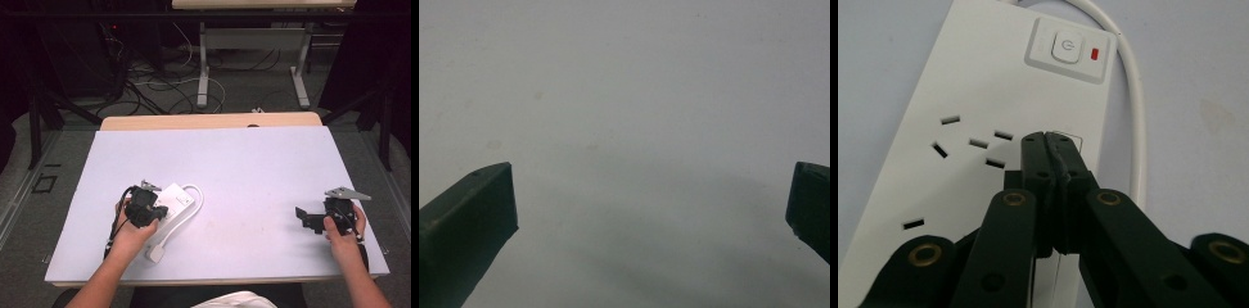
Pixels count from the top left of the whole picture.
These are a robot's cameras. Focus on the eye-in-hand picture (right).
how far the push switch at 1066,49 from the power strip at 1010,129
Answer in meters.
0.048 meters.
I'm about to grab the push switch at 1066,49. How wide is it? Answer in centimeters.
1.2 centimeters.
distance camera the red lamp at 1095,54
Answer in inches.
5.3 inches.
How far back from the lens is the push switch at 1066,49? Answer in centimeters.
13.2 centimeters.
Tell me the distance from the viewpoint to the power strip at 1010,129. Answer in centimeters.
12.0 centimeters.
